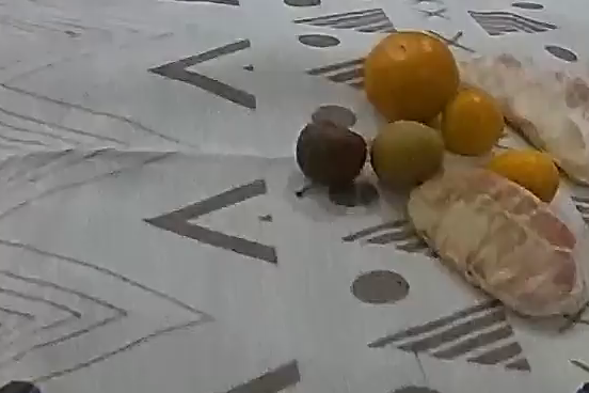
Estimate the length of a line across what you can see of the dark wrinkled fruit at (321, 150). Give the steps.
Physical size: about 2.5 cm
Edges: (298, 140), (361, 168)
Size in pixels = sqrt((361 - 298)^2 + (168 - 140)^2) = 69 px
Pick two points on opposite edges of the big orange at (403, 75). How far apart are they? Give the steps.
Physical size: about 3.9 cm
Edges: (364, 74), (459, 77)
Size in pixels = sqrt((459 - 364)^2 + (77 - 74)^2) = 95 px
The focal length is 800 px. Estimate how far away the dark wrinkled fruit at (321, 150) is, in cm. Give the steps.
Distance = focal length * physical size / size in pixels = 800 * 2.5 / 69 = 29.0 cm
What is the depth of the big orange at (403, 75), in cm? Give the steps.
Distance = focal length * physical size / size in pixels = 800 * 3.9 / 95 = 32.8 cm
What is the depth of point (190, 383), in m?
0.220
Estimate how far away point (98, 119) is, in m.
0.309
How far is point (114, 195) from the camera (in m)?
0.278
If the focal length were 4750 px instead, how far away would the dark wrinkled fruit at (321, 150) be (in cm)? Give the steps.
Distance = focal length * physical size / size in pixels = 4750 * 2.5 / 69 = 172.1 cm
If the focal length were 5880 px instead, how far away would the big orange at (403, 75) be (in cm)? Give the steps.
Distance = focal length * physical size / size in pixels = 5880 * 3.9 / 95 = 241.4 cm
